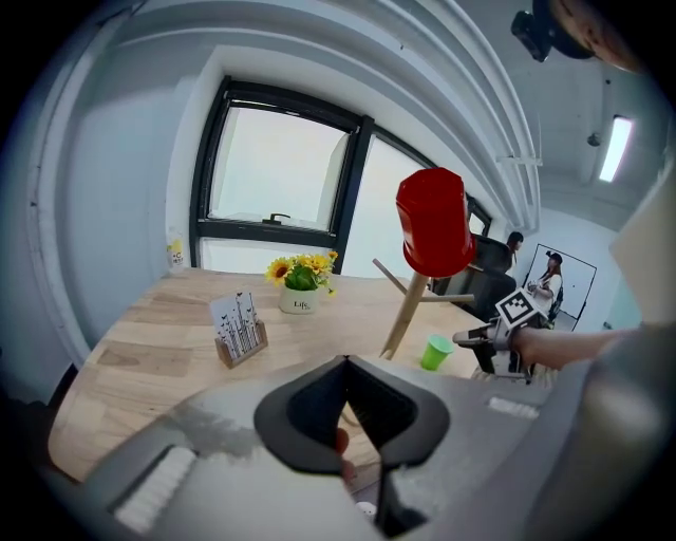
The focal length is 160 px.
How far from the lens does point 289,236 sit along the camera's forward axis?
0.959 meters

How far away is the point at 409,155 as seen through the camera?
1.088 m

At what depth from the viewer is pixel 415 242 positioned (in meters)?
0.122

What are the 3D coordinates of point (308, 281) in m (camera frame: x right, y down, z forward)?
(-0.098, 0.019, 0.446)

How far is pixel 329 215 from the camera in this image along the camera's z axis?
1.066 meters

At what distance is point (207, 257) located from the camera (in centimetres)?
80.0

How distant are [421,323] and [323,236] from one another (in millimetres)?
789

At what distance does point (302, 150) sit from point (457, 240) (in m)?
1.097

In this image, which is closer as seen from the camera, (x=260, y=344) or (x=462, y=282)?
(x=260, y=344)

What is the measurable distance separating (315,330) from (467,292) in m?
0.893

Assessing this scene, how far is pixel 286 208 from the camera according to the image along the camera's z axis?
948mm

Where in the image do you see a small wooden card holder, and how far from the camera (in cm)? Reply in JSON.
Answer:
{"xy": [238, 329], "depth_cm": 26.6}

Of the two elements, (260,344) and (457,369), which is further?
(457,369)

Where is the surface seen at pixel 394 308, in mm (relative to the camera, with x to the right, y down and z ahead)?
(214, 138, 640)

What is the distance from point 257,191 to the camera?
0.832 meters

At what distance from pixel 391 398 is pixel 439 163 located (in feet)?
5.660

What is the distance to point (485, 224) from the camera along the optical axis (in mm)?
1968

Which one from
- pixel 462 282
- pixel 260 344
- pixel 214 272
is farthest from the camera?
pixel 462 282
